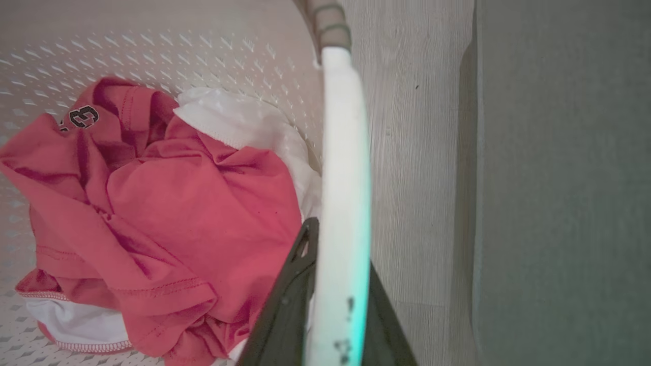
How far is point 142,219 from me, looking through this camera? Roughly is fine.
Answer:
The camera is 15 centimeters from point 142,219.
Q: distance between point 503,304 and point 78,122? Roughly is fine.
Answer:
That's roughly 35 centimeters.
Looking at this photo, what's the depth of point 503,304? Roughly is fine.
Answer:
Depth: 20 centimeters.
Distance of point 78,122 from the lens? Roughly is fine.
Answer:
About 17 centimeters.
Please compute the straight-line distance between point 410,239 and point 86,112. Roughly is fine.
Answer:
It's about 39 centimeters.
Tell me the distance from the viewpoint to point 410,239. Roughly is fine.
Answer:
38 centimeters or so.
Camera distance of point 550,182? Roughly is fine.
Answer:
17 centimeters from the camera.
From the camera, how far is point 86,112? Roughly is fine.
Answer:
Somewhere near 17 centimeters.
